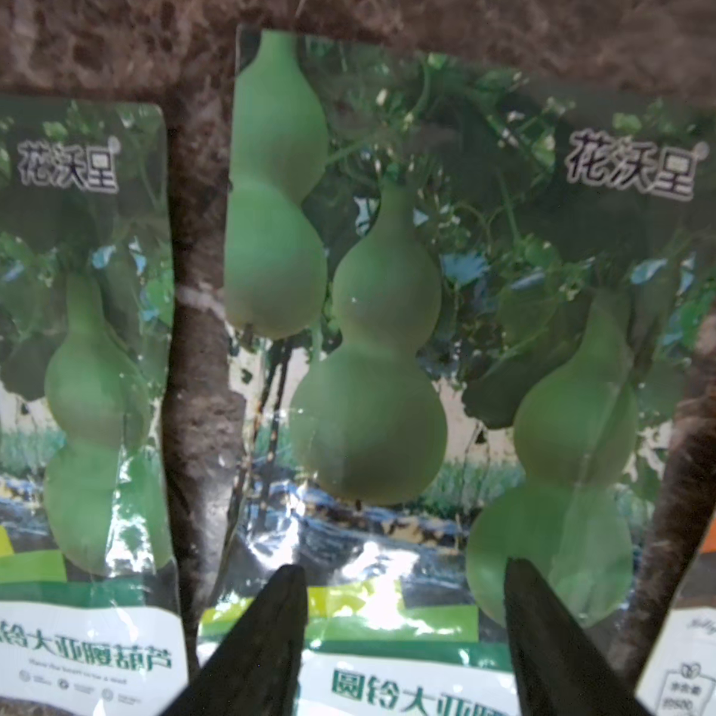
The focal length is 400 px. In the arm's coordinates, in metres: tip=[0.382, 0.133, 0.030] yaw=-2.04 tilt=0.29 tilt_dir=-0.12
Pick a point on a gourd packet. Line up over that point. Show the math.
Gourd packet: at (483, 225)
Where the gripper would land: (409, 558)
Offset right in the picture ~ 0.017 m
Offset up in the picture ~ 0.078 m
Picture right, in the arm's axes = (cos(yaw), sin(yaw)) = (cos(-2.04), sin(-2.04)) = (-0.452, -0.892)
Picture up, in the arm's axes = (-sin(yaw), cos(yaw)) = (0.892, -0.452)
Move = offset right * picture right + offset up * picture up = 0.017 * (-0.452, -0.892) + 0.078 * (0.892, -0.452) = (0.062, -0.050) m
Target = tip + move = (0.382, 0.133) + (0.062, -0.050) = (0.444, 0.083) m
Distance to move = sqrt(0.062**2 + (-0.050)**2) = 0.080 m
Lined up already (within 0.02 m)? 0.080 >= 0.02, so no
